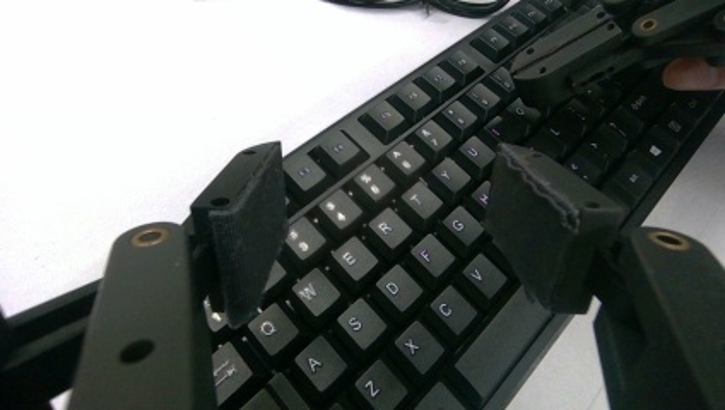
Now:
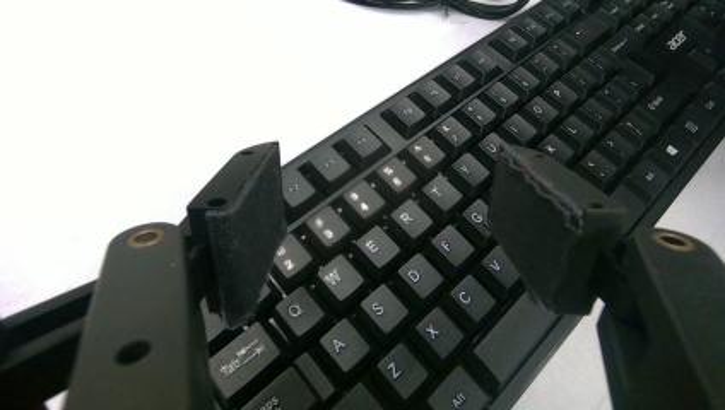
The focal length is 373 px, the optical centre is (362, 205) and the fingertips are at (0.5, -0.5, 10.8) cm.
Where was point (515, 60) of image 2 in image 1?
[497, 60]
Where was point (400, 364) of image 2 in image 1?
[378, 382]
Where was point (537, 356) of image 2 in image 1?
[520, 367]
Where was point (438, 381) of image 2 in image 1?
[418, 398]
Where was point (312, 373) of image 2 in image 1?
[286, 394]
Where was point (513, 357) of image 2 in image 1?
[496, 370]
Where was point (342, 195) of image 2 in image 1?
[318, 205]
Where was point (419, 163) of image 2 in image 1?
[398, 169]
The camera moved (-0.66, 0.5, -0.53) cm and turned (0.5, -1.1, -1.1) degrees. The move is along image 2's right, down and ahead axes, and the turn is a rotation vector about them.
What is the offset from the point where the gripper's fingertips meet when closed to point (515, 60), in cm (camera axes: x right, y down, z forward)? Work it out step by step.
Same point in image 1: (497, 60)
Lens distortion: small
Without the rotation = (497, 60) rotated by (-0.5, 1.1, 1.1) degrees = (507, 65)
Disparity in x = 507 - 515 = -8 px, too small to triangulate
Depth ≈ 20.5 cm
Right of the camera = (x - centre x) · depth / focal length = (515 - 362) · 20.5 / 373 = 8.4 cm
Down from the camera = (y - centre y) · depth / focal length = (60 - 205) · 20.5 / 373 = -8.0 cm
From the fingertips = (right, down, depth) - fingertips = (8.4, -8.0, 20.5) - (0.5, -0.5, 10.8) = (7.9, -7.5, 9.7) cm
Would closing now pinch that exact spot? no
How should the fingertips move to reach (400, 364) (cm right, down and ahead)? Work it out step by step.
Same point in image 1: (378, 382)
Lens distortion: small
Without the rotation = (378, 382) rotated by (-0.5, 1.1, 1.1) degrees = (382, 387)
Disparity in y = 387 - 364 = 23 px
Pixels from centre = 387 - 205 = 182 px
Depth = (focal length · move down - pixels from centre · move ahead) / disparity = (373 · 0.5 - 182 · (-0.53)) / 23 = (186.5 - (-96.46)) / 23 = 282.96 / 23 = 12.3 cm
Right of the camera = (x - centre x) · depth / focal length = (400 - 362) · 12.3 / 373 = 1.3 cm
Down from the camera = (y - centre y) · depth / focal length = (364 - 205) · 12.3 / 373 = 5.2 cm
From the fingertips = (right, down, depth) - fingertips = (1.3, 5.2, 12.3) - (0.5, -0.5, 10.8) = (0.8, 5.7, 1.5) cm
Would closing now pinch that exact spot? no
